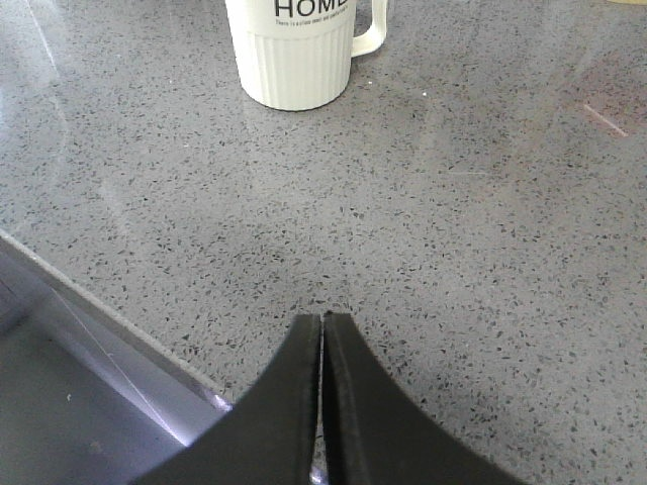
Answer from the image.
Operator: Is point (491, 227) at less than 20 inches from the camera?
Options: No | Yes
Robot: Yes
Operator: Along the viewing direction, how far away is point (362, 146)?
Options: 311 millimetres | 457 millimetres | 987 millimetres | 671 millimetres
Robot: 311 millimetres
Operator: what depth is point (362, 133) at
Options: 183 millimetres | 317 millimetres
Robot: 317 millimetres
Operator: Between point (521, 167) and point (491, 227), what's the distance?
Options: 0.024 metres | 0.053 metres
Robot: 0.053 metres
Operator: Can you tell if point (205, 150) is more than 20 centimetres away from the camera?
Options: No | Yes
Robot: Yes
